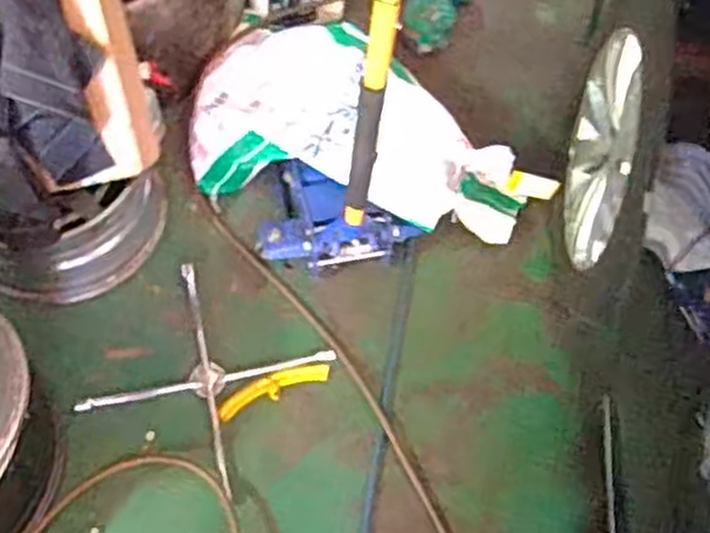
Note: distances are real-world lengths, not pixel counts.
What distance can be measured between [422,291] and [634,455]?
68.3cm

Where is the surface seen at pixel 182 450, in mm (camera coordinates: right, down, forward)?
(-318, 341, 1529)

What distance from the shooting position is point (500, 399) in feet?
5.167

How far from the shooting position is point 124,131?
4.783 ft

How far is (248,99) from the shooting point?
1.731m

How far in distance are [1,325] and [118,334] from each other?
0.315 meters

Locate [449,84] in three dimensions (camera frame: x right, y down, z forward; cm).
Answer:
(26.4, -50.9, 228.3)

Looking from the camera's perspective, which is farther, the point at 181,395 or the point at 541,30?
the point at 541,30

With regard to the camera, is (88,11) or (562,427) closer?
(88,11)

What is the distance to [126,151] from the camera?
4.821 feet

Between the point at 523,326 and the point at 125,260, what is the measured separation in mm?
831

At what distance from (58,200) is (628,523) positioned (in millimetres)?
1128

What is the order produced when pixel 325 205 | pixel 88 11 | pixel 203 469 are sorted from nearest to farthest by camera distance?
pixel 88 11, pixel 203 469, pixel 325 205

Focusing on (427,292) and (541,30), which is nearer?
(427,292)

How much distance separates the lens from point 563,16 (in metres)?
2.002

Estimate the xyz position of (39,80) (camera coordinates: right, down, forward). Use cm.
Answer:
(-51.4, -30.4, 135.5)

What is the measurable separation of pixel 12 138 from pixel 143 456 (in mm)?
610

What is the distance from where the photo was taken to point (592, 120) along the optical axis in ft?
5.308

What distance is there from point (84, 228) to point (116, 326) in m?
0.203

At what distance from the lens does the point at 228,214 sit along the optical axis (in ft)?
5.904

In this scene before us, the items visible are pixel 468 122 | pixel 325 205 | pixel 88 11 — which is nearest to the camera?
pixel 88 11

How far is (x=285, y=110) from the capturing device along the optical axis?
172.2 cm

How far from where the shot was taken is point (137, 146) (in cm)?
149.0
